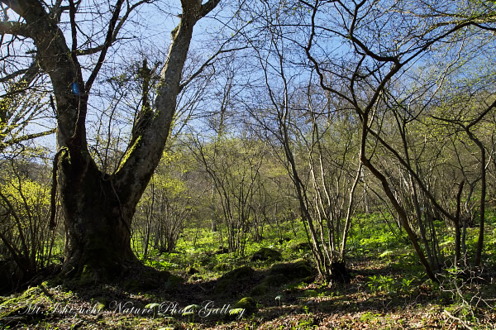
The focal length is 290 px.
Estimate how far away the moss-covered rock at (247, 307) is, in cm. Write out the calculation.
Edge pixels: (233, 306), (256, 306)
Real size ≈ 26.0 cm
Apparent size = 256 - 233 = 23 px
Depth = focal length · real size / apparent size = 290 · 26.0 / 23 = 327.8 cm
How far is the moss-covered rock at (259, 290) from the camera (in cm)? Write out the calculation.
Edge pixels: (250, 292), (269, 287)
Real size ≈ 26.8 cm
Apparent size = √((269 - 250)² + (292 - 287)²) = 20 px
Depth = focal length · real size / apparent size = 290 · 26.8 / 20 = 388.6 cm
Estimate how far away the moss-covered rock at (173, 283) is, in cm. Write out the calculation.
Edge pixels: (165, 282), (183, 282)
Real size ≈ 29.5 cm
Apparent size = 183 - 165 = 18 px
Depth = focal length · real size / apparent size = 290 · 29.5 / 18 = 475.3 cm
